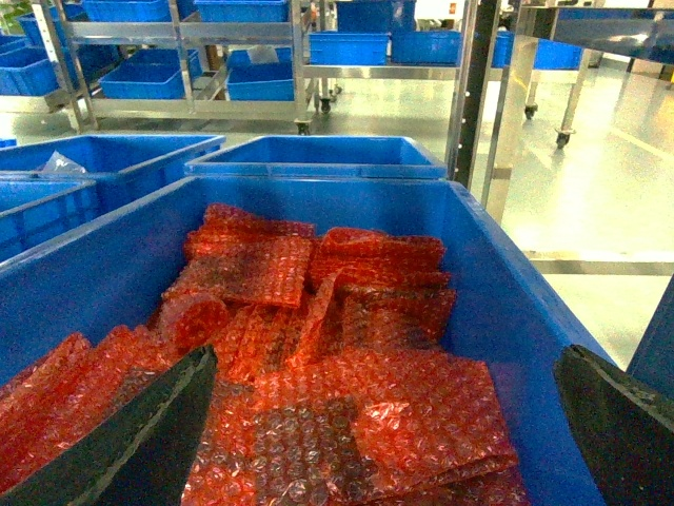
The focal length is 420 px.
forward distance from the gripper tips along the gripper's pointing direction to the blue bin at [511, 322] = 142mm.
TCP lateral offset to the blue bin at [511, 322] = 97mm right.
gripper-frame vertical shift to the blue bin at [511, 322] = 100mm down.
